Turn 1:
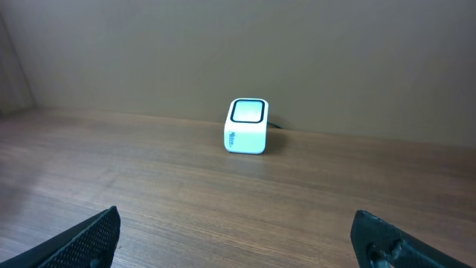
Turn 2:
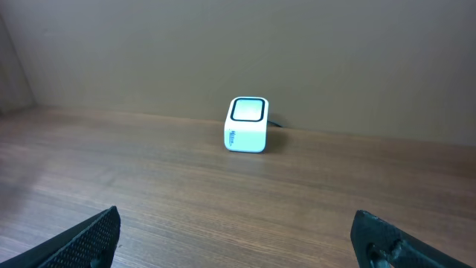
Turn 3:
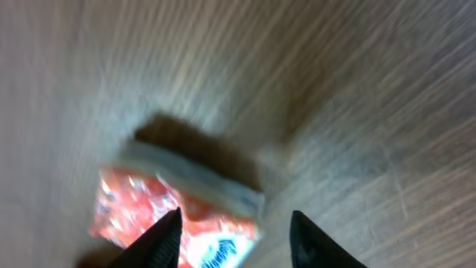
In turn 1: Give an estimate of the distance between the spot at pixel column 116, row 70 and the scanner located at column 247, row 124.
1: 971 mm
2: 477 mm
2

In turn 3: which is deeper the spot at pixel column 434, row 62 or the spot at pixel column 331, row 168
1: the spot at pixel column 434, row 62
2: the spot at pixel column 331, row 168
2

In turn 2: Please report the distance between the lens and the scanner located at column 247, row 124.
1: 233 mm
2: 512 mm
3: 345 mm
2

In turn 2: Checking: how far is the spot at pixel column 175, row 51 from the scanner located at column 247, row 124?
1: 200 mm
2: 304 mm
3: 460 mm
2

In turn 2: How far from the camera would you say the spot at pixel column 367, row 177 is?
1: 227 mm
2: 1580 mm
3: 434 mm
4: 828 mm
3

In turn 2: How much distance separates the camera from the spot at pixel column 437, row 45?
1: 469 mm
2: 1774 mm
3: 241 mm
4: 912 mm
1

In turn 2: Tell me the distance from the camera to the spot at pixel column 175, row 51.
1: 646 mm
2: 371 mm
1

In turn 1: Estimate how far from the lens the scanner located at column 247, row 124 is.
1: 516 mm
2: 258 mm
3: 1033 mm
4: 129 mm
1

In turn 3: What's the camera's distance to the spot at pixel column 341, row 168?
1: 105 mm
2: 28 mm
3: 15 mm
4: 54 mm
1

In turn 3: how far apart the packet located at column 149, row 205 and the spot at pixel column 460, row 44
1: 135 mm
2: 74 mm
1

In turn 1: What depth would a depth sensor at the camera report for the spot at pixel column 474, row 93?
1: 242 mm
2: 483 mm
2

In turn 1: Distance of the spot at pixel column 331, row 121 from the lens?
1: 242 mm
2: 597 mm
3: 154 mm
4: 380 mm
2

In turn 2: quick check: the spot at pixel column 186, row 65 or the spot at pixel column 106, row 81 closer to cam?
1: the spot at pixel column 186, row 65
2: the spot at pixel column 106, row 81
1

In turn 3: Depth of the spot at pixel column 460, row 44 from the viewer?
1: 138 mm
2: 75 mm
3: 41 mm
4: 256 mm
2

